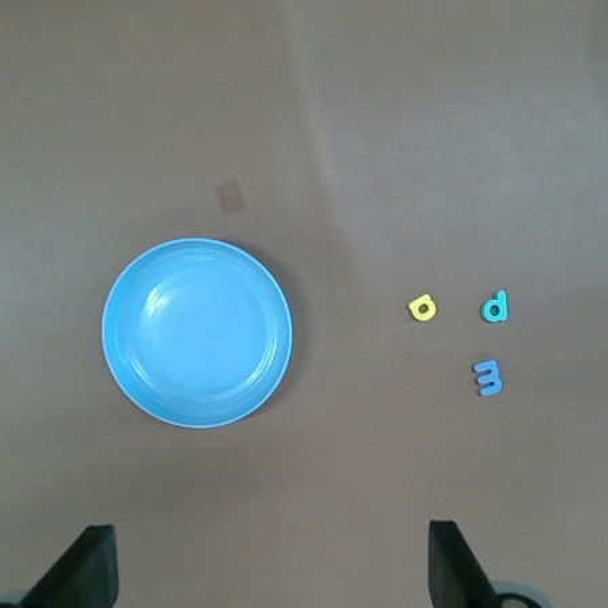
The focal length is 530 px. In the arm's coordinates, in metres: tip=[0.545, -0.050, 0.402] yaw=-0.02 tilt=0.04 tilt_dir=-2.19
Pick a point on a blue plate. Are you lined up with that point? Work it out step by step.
Blue plate: pixel (198, 331)
Spot straight below the gripper: (307, 344)
Offset right in the picture ≈ -0.116 m
Offset up in the picture ≈ 0.017 m
Picture right, in the arm's axes = (cos(yaw), sin(yaw)) = (cos(-0.02), sin(-0.02)) = (1.000, -0.020)
Picture up, in the arm's axes = (-sin(yaw), cos(yaw)) = (0.020, 1.000)
Move = offset right × picture right + offset up × picture up = -0.116 × (1.000, -0.020) + 0.017 × (0.020, 1.000) = (-0.116, 0.019) m
Goal = tip + move = (0.545, -0.050) + (-0.116, 0.019) = (0.429, -0.031) m
Distance to move = √((-0.116)² + 0.019²) = 0.118 m
Lined up (within 0.02 m)? 0.118 ≥ 0.02, so no
